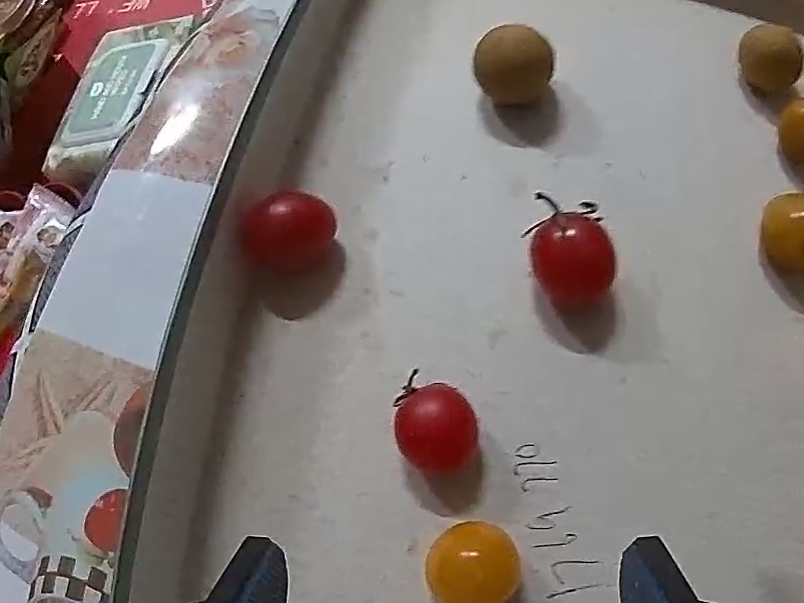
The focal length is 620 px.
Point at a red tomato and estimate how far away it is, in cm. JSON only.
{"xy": [288, 228], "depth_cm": 15.4}
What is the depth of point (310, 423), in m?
0.157
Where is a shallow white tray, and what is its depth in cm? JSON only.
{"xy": [682, 413], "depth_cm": 15.4}
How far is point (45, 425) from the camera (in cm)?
16.5
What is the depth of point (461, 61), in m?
0.187
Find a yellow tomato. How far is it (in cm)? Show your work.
Pixel: (471, 567)
Edges: (425, 568), (519, 568)
Apparent span = 519 - 425 = 94 px
True span ≈ 2.1 cm
Depth = focal length * true span / apparent span = 620 * 2.1 / 94 = 13.9 cm
